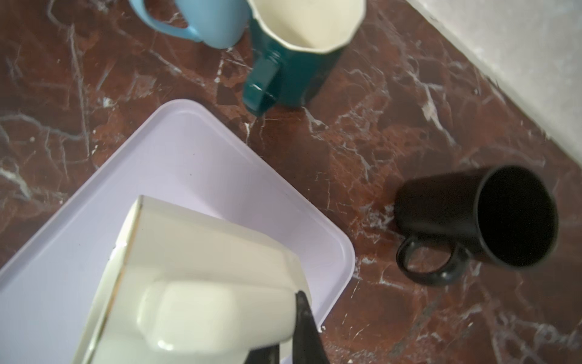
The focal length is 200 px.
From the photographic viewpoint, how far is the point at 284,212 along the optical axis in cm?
23.4

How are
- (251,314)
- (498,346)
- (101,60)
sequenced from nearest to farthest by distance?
(251,314), (101,60), (498,346)

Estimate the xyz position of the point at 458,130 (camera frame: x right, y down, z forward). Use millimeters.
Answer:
(238, -67, 278)

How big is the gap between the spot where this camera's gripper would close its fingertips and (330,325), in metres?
0.18

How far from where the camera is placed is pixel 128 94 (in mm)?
229

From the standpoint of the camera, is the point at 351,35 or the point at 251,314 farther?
the point at 351,35

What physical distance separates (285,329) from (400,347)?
0.834 ft

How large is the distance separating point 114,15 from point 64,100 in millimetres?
107

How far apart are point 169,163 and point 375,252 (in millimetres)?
256

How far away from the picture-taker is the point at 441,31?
0.29 metres

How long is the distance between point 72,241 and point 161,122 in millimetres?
142

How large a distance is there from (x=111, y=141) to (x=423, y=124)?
0.38m

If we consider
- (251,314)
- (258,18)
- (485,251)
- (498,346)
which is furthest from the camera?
(498,346)

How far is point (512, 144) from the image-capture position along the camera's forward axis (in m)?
0.29

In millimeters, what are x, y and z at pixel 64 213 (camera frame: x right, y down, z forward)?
(-215, 28, 202)

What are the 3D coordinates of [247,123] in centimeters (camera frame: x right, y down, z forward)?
(-4.3, -6.7, 24.3)

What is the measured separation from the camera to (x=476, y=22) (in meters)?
0.29

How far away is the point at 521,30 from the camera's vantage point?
10.61 inches

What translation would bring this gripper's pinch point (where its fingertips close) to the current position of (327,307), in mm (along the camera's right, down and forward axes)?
(48, 75, 127)

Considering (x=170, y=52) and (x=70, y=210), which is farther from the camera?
(x=170, y=52)

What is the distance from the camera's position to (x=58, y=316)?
0.20 metres

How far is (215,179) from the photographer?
229mm

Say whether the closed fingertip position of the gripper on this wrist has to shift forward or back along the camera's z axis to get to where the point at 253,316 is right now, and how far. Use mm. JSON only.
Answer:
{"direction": "back", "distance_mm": 27}

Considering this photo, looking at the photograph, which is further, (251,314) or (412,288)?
(412,288)

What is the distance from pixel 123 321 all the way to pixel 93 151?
0.23m

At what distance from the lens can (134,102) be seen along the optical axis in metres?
0.23

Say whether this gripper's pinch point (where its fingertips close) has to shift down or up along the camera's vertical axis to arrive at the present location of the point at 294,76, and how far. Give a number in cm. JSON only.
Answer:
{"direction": "up", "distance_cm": 13.0}
